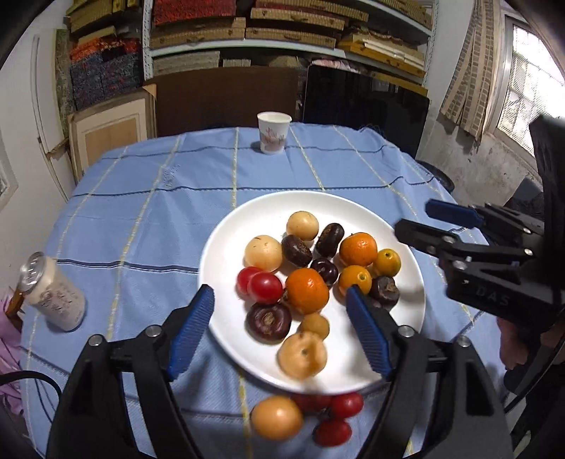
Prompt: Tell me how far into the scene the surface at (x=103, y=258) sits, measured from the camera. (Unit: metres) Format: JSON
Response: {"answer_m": 0.232}

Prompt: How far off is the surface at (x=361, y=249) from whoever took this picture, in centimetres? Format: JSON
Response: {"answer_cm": 22.9}

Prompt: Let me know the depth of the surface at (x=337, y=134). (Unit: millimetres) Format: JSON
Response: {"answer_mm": 591}

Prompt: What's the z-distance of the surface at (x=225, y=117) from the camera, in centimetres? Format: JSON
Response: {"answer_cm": 109.4}

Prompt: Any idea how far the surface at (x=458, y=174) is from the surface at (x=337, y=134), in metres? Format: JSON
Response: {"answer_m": 1.259}

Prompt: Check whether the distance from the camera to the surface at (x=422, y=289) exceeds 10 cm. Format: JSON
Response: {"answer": true}

